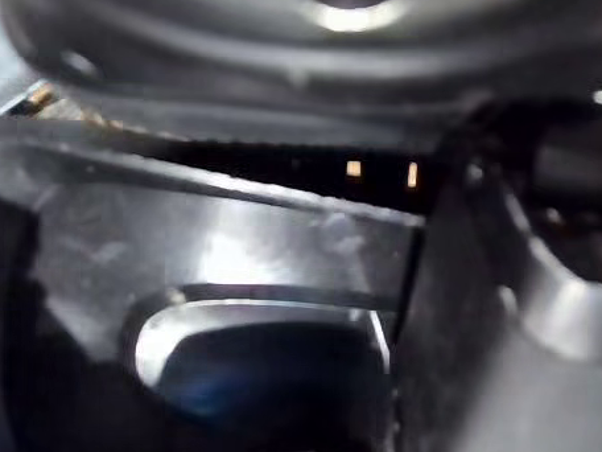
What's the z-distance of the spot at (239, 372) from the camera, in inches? Roughly 3.5 inches from the viewpoint.
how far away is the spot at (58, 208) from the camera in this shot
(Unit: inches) Roughly 3.4 inches.
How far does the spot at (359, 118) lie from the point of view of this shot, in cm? Roughly 8.6 centimetres from the viewpoint.
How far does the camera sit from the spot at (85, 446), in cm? The spot at (85, 446) sits about 9.1 centimetres away.
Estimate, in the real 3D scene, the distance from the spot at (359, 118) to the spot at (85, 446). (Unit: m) I get 0.091 metres.
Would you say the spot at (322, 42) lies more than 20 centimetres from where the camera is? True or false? False
